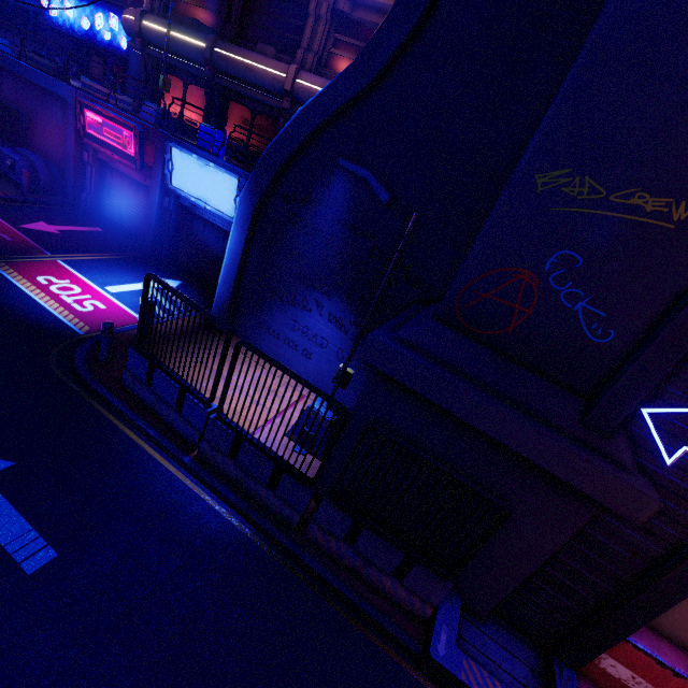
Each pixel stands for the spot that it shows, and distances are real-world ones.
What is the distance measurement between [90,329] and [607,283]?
11.5 metres

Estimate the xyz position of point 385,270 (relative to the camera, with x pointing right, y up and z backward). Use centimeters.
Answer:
(107, 190, -888)

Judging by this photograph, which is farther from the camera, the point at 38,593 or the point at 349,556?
the point at 349,556

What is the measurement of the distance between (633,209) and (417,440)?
4.40 meters

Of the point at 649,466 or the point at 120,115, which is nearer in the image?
the point at 649,466

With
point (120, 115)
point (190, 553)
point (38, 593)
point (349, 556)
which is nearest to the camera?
point (38, 593)

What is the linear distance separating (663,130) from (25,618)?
32.1 ft

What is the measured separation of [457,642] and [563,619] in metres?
1.93

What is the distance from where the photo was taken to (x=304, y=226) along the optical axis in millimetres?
9531

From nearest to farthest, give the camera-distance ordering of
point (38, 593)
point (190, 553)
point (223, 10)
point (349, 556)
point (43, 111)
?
point (38, 593) → point (190, 553) → point (349, 556) → point (43, 111) → point (223, 10)

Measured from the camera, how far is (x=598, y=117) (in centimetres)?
423

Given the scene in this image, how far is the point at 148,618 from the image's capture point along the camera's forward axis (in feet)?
15.6

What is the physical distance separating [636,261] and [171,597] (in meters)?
7.95

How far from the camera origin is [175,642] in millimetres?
4664

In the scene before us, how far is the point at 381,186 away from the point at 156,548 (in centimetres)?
730

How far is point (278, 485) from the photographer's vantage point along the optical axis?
6387 millimetres

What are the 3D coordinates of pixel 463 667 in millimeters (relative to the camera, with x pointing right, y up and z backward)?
(1862, -5018, -5344)

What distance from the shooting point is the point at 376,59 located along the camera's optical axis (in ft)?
24.5

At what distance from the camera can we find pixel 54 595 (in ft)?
15.1

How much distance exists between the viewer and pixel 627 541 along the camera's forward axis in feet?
17.3

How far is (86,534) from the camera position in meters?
5.32

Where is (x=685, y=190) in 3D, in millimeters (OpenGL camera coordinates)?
(4042, 1814, -4074)
